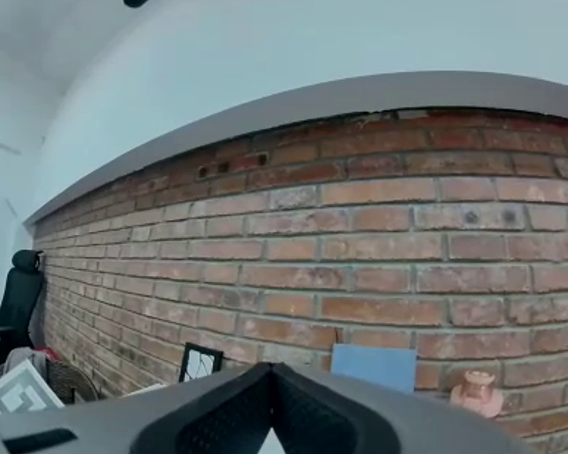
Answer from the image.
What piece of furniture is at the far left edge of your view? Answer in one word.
Chair

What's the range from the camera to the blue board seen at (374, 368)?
12.8 inches.

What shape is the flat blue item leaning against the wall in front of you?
Rectangular

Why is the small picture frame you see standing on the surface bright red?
It isn't red; it's black.

